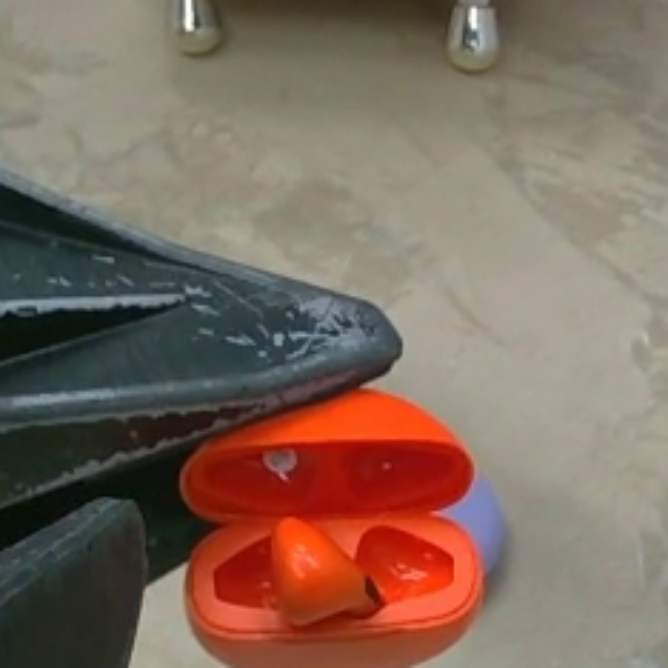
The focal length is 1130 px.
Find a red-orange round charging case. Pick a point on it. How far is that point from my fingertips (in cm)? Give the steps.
Where the fingertips would meet: at (475, 522), depth ≈ 15.0 cm
Red-orange round charging case: at (361, 466), depth ≈ 18.5 cm
Forward = object depth − fingertip depth = 18.5 − 15.0 = 3.5 cm
Right of the fingertips ≈ -1.9 cm
Down from the fingertips ≈ -0.5 cm
Distance = √(forward² + right² + down²) = √(3.5² + (-1.9)² + (-0.5)²) = 4.0 cm
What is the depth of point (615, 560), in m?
0.371
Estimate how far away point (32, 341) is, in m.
0.168
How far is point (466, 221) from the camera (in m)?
0.453
